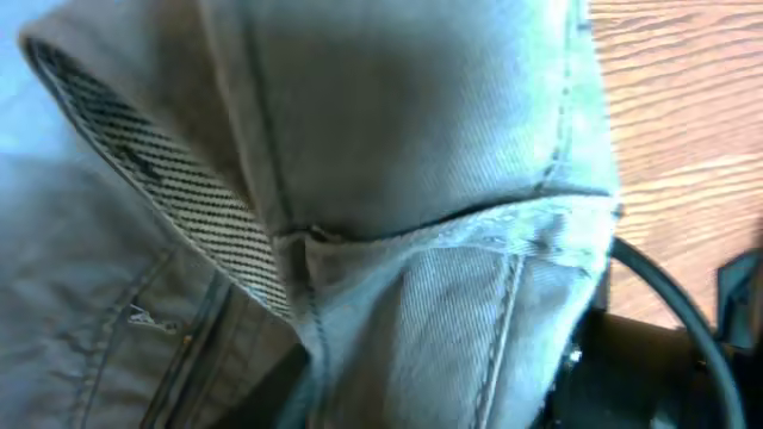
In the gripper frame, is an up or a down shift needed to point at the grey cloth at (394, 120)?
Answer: up
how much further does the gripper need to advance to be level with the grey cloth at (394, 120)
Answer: 13 millimeters
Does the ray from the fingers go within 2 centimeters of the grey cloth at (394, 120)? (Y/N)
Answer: N
